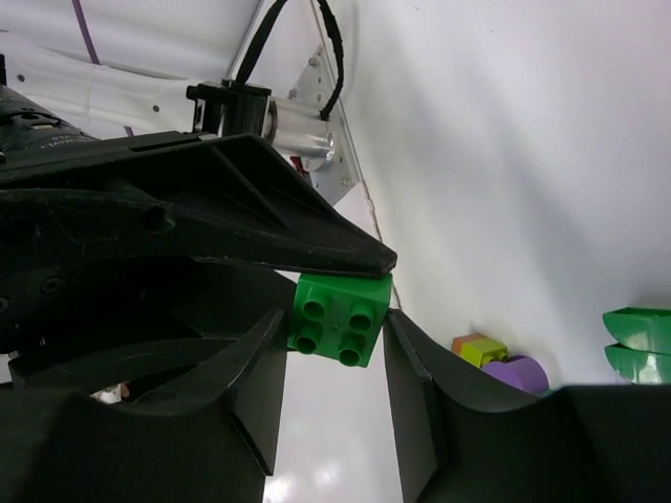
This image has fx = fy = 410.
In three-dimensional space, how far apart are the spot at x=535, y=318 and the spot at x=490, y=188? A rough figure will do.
108 millimeters
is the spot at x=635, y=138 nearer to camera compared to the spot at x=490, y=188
Yes
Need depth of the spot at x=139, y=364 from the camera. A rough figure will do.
147 millimeters
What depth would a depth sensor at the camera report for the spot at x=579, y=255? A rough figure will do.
275 millimeters
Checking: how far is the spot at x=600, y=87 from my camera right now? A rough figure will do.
262 millimeters
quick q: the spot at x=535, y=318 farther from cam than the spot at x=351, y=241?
Yes
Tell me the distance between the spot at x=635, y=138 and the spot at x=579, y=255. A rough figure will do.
78 millimeters
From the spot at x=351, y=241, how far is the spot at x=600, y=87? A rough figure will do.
222 millimeters
